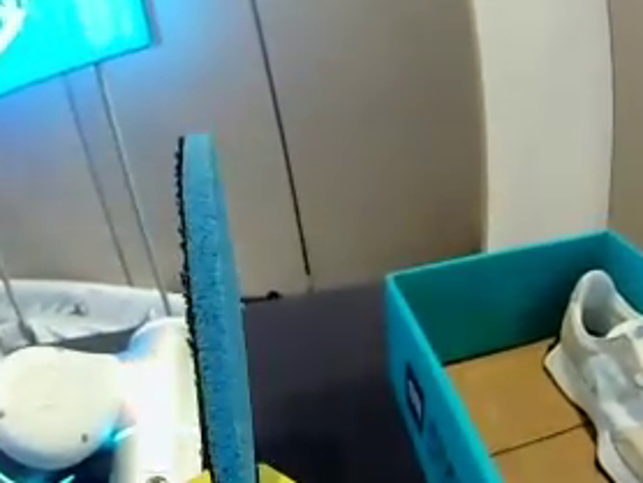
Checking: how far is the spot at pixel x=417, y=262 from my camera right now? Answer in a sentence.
From the look of it, the spot at pixel x=417, y=262 is 68.6 in from the camera.
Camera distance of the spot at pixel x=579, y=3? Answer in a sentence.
From the viewpoint of this photo, the spot at pixel x=579, y=3 is 56.0 in away.
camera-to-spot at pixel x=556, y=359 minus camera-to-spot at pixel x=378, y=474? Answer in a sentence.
Depth-wise, the spot at pixel x=556, y=359 exceeds the spot at pixel x=378, y=474 by 2.6 in.
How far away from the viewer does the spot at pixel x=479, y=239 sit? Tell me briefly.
The depth of the spot at pixel x=479, y=239 is 62.3 in.
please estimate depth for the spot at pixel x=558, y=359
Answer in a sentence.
Along the camera's viewing axis, the spot at pixel x=558, y=359 is 19.4 in out.
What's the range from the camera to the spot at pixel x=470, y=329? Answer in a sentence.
The image puts the spot at pixel x=470, y=329 at a depth of 21.3 in.
